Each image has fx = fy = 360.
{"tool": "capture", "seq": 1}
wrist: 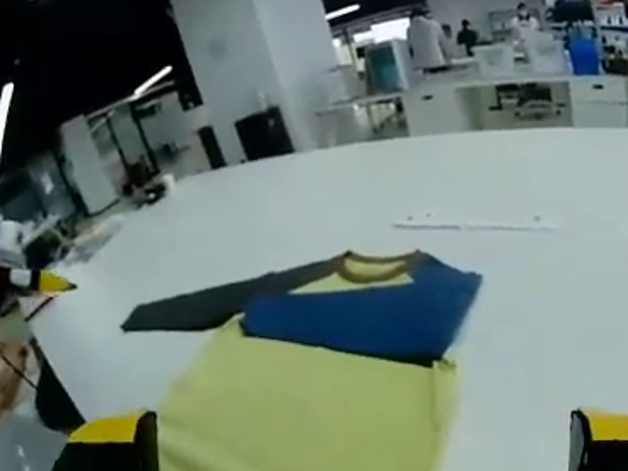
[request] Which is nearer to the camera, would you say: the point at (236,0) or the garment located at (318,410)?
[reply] the garment located at (318,410)
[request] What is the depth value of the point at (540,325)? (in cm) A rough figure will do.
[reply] approximately 33 cm
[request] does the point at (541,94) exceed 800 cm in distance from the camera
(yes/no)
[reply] no
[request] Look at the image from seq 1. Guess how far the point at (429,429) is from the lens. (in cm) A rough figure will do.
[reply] approximately 28 cm
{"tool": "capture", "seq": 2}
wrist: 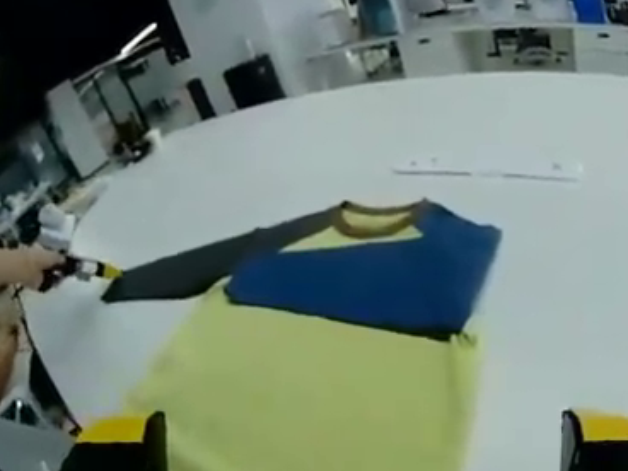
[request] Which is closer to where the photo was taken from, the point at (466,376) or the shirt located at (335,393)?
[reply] the point at (466,376)
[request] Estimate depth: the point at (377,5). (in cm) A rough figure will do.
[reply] approximately 205 cm
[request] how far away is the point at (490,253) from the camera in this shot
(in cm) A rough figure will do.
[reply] approximately 35 cm
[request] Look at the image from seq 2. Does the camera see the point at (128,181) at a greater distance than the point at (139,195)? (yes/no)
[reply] yes
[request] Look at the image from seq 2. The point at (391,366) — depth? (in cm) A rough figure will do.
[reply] approximately 29 cm
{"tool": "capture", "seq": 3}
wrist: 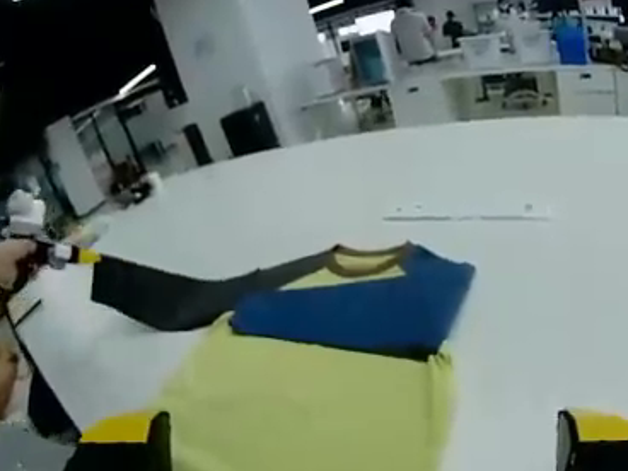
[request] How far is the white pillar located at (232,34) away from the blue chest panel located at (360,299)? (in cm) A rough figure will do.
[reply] approximately 296 cm
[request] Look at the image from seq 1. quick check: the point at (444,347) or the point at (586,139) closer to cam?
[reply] the point at (444,347)
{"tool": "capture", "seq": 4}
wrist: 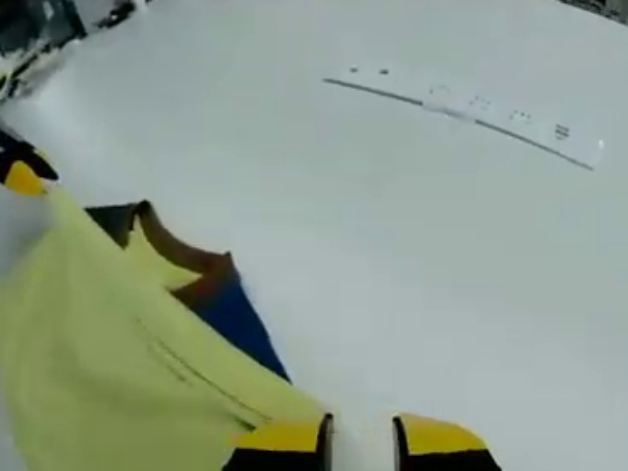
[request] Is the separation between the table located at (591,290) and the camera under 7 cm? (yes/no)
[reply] no
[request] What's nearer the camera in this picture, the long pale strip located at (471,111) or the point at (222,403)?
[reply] the point at (222,403)
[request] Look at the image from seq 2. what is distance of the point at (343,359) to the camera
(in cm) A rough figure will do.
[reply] approximately 32 cm
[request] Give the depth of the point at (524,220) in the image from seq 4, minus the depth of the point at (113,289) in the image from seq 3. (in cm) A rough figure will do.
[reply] -34 cm
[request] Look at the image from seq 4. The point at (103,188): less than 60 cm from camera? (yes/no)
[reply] yes
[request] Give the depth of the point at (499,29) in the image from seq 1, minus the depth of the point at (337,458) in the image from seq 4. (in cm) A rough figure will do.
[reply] 587 cm
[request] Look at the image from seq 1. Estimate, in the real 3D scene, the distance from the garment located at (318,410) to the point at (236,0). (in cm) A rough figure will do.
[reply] approximately 323 cm
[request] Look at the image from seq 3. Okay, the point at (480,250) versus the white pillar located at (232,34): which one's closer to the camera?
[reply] the point at (480,250)
